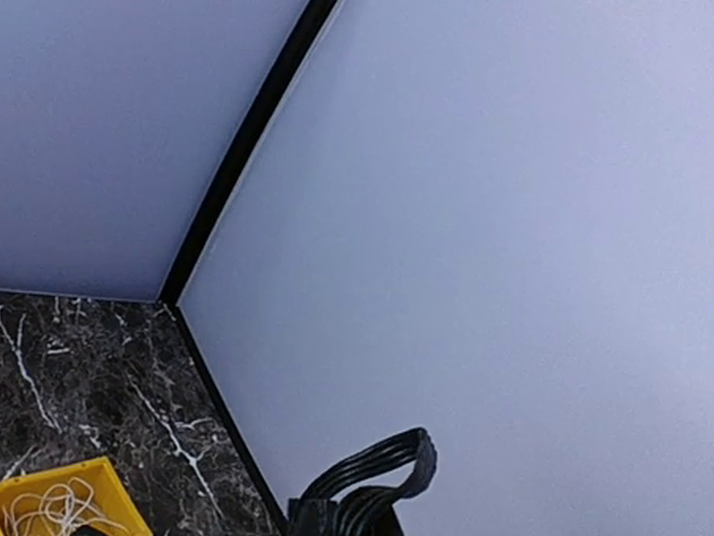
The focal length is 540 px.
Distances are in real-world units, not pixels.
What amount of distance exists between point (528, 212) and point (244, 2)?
0.540 meters

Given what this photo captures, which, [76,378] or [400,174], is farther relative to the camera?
[76,378]

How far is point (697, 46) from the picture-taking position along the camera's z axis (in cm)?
43.8

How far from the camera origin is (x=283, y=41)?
846mm

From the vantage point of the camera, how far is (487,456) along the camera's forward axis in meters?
0.570

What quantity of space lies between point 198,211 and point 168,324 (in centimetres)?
22.2

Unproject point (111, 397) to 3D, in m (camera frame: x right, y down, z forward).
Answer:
(-0.376, 0.202, 0.760)

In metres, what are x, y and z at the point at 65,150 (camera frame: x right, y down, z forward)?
(-0.456, -0.180, 0.749)

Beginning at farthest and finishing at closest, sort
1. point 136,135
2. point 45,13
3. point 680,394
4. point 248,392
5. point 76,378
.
point 248,392 > point 136,135 > point 76,378 > point 45,13 > point 680,394

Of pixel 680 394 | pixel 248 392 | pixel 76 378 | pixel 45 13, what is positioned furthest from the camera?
pixel 248 392

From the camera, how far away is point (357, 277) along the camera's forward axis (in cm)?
72.8

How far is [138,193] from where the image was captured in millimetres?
882

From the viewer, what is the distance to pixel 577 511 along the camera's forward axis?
1.609 feet

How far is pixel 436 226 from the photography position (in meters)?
0.648

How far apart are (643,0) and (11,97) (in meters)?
0.825

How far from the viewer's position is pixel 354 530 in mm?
83

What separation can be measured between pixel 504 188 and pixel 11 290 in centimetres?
84.3

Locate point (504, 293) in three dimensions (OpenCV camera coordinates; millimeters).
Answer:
(161, 28, 577)

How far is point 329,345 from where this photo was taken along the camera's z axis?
0.754 metres

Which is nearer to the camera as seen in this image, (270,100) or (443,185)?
(443,185)

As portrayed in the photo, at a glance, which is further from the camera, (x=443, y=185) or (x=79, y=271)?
(x=79, y=271)

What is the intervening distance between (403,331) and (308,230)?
0.233m

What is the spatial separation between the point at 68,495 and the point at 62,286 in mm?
487
